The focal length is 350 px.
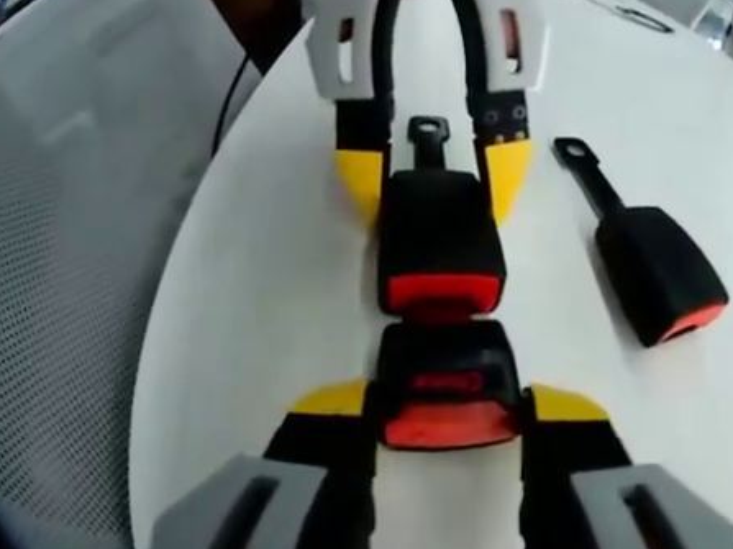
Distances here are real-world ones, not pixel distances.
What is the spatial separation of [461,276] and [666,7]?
1654mm

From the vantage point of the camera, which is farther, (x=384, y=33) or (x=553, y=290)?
(x=553, y=290)

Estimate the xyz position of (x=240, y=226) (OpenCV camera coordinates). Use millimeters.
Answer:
(-75, -26, 193)

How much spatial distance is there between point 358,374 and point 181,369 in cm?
8.8

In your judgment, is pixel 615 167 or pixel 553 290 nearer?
pixel 553 290

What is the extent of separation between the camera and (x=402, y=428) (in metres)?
0.11

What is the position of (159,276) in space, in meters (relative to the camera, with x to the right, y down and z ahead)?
(-0.141, 0.005, 0.205)

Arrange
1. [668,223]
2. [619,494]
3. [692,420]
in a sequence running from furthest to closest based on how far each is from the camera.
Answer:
[668,223] → [692,420] → [619,494]

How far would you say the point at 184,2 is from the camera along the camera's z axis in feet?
0.66

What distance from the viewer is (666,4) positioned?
66.8 centimetres

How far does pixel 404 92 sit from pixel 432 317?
208 millimetres

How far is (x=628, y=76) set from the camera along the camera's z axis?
0.28m

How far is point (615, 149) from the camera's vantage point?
20.1 cm

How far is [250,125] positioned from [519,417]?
10.54 inches

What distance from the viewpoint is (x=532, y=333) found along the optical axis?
0.14 meters

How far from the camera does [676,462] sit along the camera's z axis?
0.300ft

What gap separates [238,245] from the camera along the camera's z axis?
0.18 meters

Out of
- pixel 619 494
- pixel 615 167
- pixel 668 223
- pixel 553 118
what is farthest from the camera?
pixel 553 118

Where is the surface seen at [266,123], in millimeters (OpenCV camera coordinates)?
(-84, -115, 250)

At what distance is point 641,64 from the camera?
0.31 m

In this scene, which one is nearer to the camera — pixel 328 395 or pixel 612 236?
pixel 328 395

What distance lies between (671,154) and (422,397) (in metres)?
0.29

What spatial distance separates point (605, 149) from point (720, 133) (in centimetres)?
23.0
